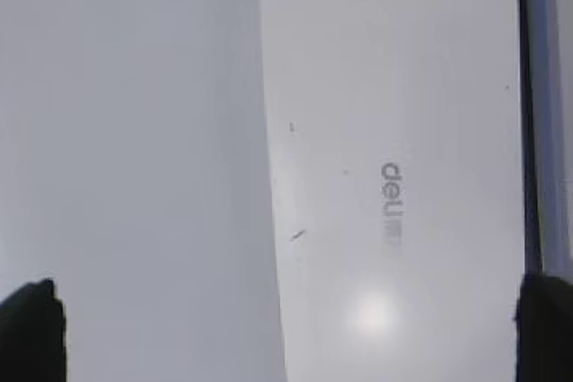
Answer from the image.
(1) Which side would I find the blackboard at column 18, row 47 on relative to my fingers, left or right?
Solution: left
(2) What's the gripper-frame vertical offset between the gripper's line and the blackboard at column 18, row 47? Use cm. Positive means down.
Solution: -0.5
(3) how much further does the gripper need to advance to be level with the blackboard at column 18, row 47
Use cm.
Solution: 13.7
